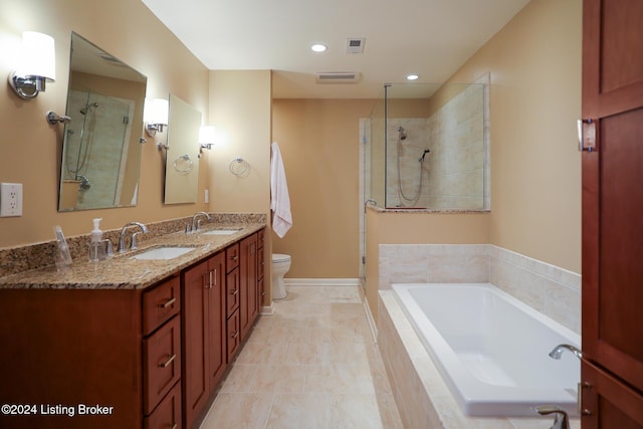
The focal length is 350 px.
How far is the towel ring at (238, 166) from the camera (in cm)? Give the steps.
Edges: (228, 167), (250, 167)
Physical size ≈ 21.1 cm
Size in pixels = 250 − 228 = 22 px
Distance = focal length × physical size / size in pixels = 350 × 21.1 / 22 = 335.7 cm
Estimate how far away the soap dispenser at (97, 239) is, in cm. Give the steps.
Edges: (96, 217), (96, 261)
Physical size ≈ 20.2 cm
Size in pixels = 261 − 217 = 44 px
Distance = focal length × physical size / size in pixels = 350 × 20.2 / 44 = 160.7 cm
